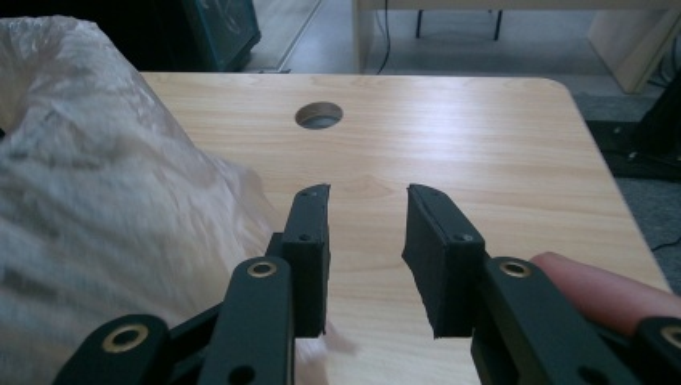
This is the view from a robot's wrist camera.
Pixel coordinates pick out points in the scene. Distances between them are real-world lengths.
Straight-line distance, pixel [543, 228] to pixel [408, 39]? Answer: ~76.5 inches
How far is pixel [187, 36] from where the picture was taken? Answer: ~52.4 inches
What's the depth to pixel [408, 39]? Answer: ~77.1 inches
